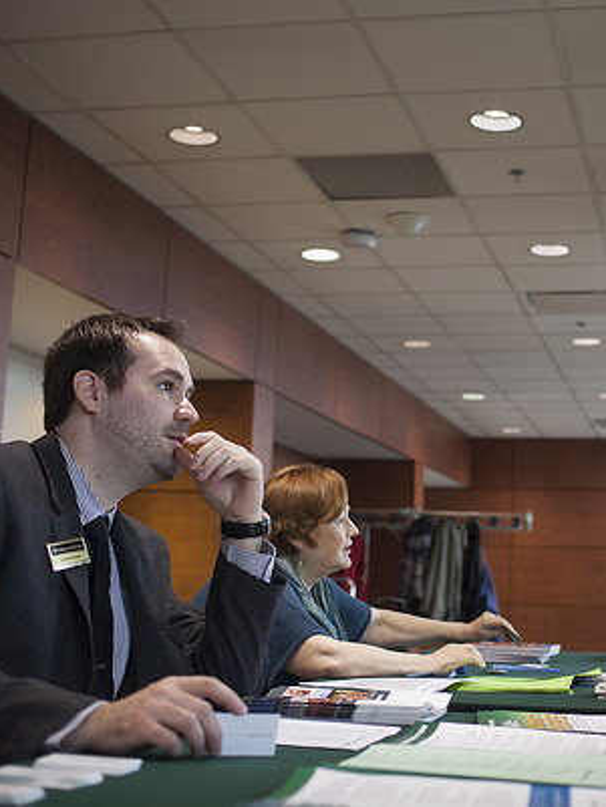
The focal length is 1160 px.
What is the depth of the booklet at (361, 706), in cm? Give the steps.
Edges: (249, 701), (445, 710)
Physical span: about 30.6 cm
Span in the image = sqrt((445 - 249)^2 + (710 - 701)^2) = 196 px
Depth = focal length * physical span / span in the image = 1160 * 30.6 / 196 = 181.1 cm
